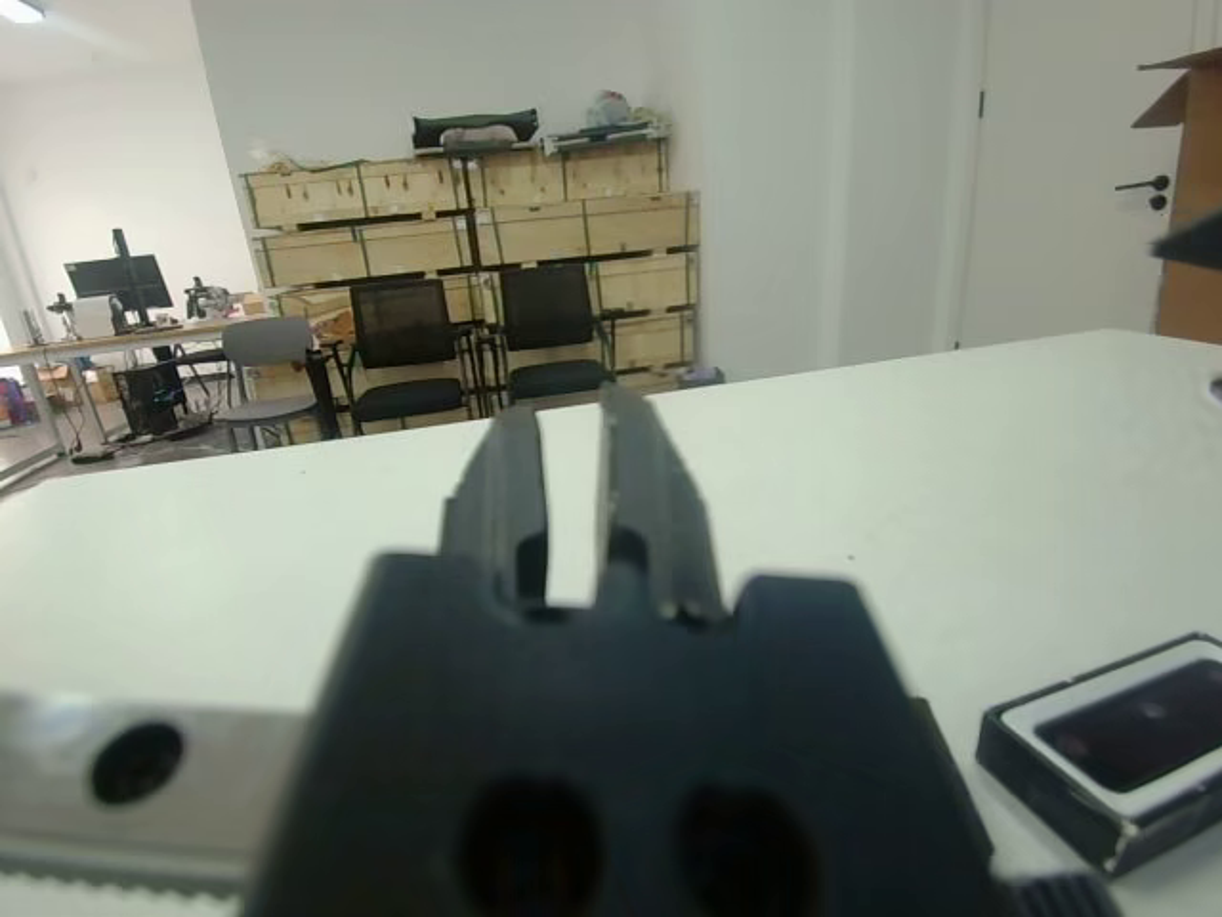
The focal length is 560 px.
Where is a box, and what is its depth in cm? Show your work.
Location: (1104, 753)
Opposite edges: (1088, 672), (1156, 855)
Apparent span = √((1156 - 1088)² + (855 - 672)²) = 195 px
Actual span ≈ 6.3 cm
Depth = focal length × actual span / apparent span = 560 × 6.3 / 195 = 18.1 cm
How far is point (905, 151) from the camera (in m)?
2.472
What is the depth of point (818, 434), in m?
0.528
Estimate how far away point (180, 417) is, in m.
3.713
